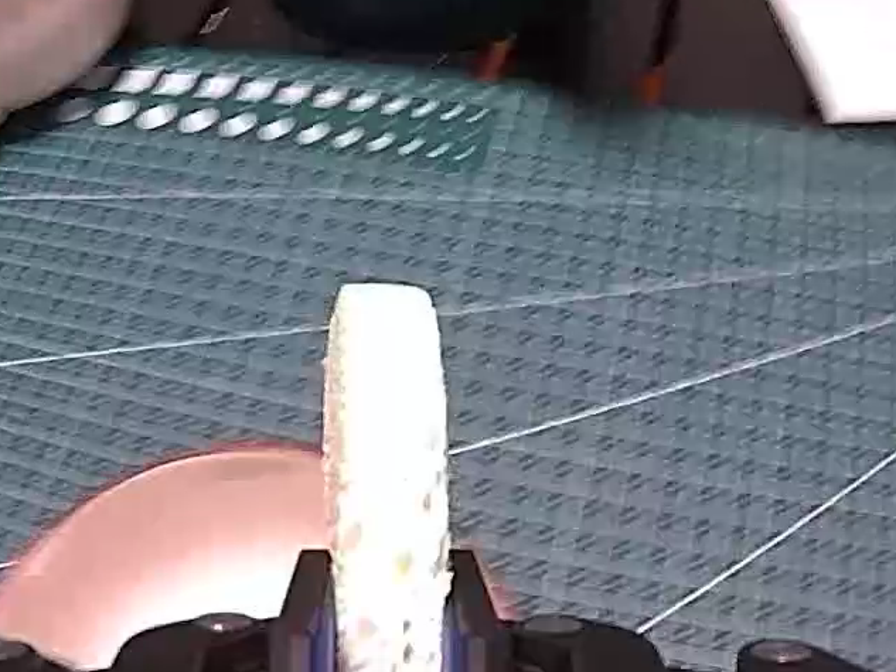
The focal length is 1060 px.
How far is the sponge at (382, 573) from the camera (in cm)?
12.3
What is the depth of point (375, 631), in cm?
11.3
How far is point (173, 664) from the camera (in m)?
0.083
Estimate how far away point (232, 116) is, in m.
0.365
